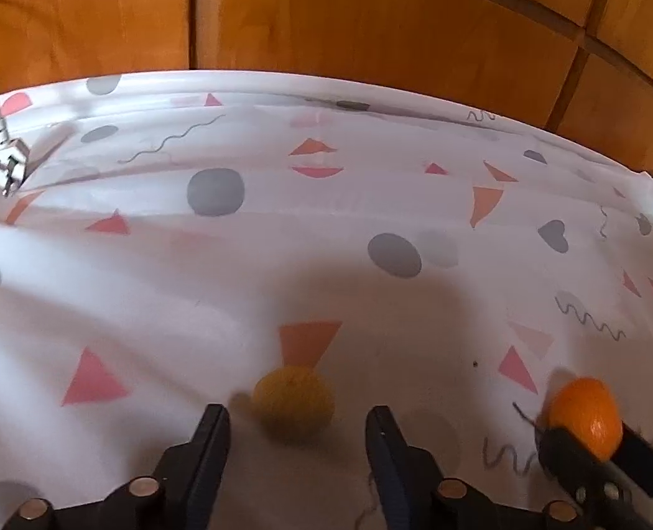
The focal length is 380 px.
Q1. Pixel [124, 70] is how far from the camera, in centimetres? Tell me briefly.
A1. The z-distance from the camera to pixel [124, 70] is 27.7cm.

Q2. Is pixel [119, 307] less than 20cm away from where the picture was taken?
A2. Yes

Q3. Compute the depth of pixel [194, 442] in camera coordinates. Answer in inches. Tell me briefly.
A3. The distance from the camera to pixel [194, 442] is 3.5in.

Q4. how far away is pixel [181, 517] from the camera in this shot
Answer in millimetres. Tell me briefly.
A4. From the viewpoint of this photo, pixel [181, 517] is 61mm away.

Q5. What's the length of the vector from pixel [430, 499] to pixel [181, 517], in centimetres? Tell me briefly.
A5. Pixel [430, 499] and pixel [181, 517] are 5.4cm apart.

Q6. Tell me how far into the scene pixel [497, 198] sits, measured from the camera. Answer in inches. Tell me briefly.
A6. Along the camera's viewing axis, pixel [497, 198] is 8.8in out.

